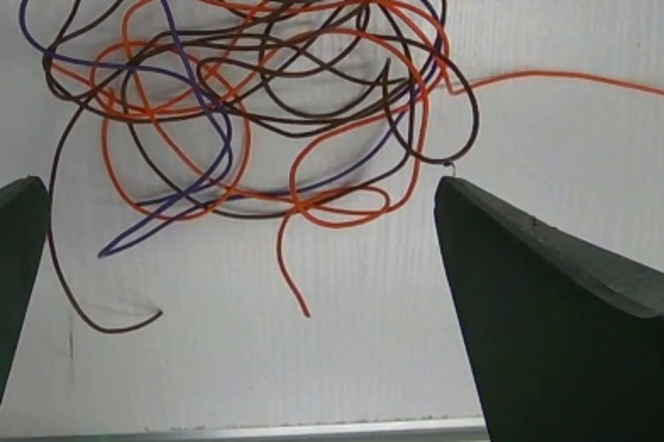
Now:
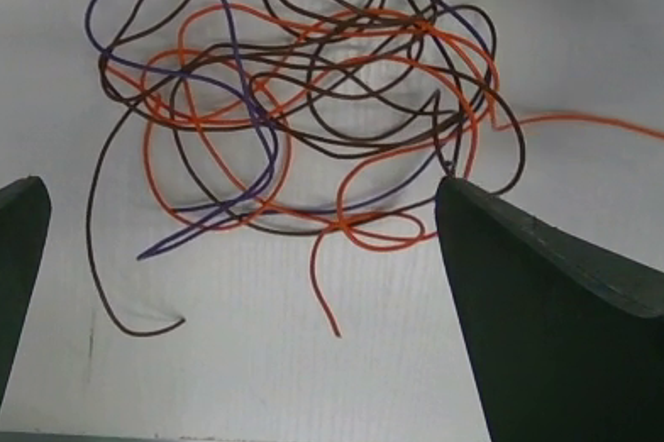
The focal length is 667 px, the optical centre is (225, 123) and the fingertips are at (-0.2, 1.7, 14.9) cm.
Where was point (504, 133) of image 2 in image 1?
[459, 97]
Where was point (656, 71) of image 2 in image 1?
[612, 19]
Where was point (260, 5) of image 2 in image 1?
out of view
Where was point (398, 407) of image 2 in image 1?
[385, 380]
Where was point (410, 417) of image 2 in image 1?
[398, 388]
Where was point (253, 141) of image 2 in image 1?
[208, 128]
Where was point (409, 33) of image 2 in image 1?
[355, 3]
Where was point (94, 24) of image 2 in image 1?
[30, 24]
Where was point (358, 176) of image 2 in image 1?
[313, 154]
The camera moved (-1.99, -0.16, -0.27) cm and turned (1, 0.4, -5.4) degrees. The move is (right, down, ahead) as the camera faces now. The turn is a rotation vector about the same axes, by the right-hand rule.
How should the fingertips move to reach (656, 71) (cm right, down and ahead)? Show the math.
Match in image 1: (612, 19)
Lens distortion: small
Corrected for the turn = (612, 19) rotated by (-1, -0.4, 5.4) degrees = (612, 68)
Disparity in x = 612 - 656 = -44 px
Pixels from centre = 612 - 225 = 387 px
Depth = (focal length · move right - pixels from centre · move ahead) / disparity = (667 · (-1.99) - 387 · (-0.27)) / (-44) = (-1327.33 - (-104.49)) / (-44) = -1222.84 / (-44) = 27.8 cm
Right of the camera ≈ 18.6 cm
Down from the camera ≈ -2.3 cm
Offset = (right, down, depth) - fingertips = (18.6, -2.3, 27.8) - (-0.2, 1.7, 14.9) = (18.8, -4.0, 12.9) cm
Between the fingers? no
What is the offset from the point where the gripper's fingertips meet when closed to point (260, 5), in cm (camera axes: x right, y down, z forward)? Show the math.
Match in image 1: out of view, so can't triangulate
Estimated depth ≈ 27.0 cm
Right of the camera = (x - centre x) · depth / focal length = (260 - 225) · 27.0 / 667 = 1.4 cm
Down from the camera = (y - centre y) · depth / focal length = (5 - 123) · 27.0 / 667 = -4.8 cm
Offset = (right, down, depth) - fingertips = (1.4, -4.8, 27.0) - (-0.2, 1.7, 14.9) = (1.6, -6.5, 12.1) cm
Between the fingers? no
